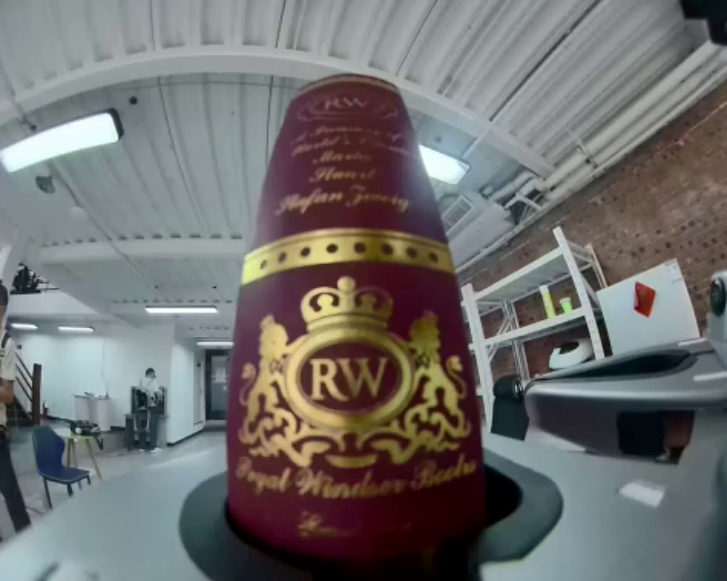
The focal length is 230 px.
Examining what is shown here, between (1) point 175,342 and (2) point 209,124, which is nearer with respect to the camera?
(2) point 209,124

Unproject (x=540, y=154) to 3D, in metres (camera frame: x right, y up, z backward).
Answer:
(1.536, 1.247, -1.610)

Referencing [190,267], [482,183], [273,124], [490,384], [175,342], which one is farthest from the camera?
[175,342]

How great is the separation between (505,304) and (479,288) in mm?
545

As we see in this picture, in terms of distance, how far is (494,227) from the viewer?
212.9 centimetres

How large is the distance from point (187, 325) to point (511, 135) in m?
6.592

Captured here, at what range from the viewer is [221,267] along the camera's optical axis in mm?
2920

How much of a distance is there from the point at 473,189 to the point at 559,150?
2.883 feet

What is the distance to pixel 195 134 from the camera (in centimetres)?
129.7

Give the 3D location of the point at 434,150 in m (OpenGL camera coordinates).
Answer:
(0.424, 0.857, -1.282)

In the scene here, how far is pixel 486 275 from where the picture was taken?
2.559 m

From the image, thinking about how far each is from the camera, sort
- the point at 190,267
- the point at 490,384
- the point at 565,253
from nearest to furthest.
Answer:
1. the point at 565,253
2. the point at 490,384
3. the point at 190,267

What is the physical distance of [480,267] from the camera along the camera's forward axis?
2.652 m

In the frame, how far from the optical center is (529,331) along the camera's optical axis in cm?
137.9

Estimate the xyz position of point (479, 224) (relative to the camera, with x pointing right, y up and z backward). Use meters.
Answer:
(1.113, 0.658, -2.086)

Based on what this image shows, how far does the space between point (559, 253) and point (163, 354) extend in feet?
20.705

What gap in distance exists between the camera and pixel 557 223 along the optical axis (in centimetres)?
172.1

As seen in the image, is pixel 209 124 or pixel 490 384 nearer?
pixel 209 124

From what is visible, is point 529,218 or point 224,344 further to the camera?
point 224,344

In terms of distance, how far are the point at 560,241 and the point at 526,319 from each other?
1063 mm

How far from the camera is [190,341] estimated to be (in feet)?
16.170

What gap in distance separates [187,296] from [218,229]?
2120mm

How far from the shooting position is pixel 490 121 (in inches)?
53.29
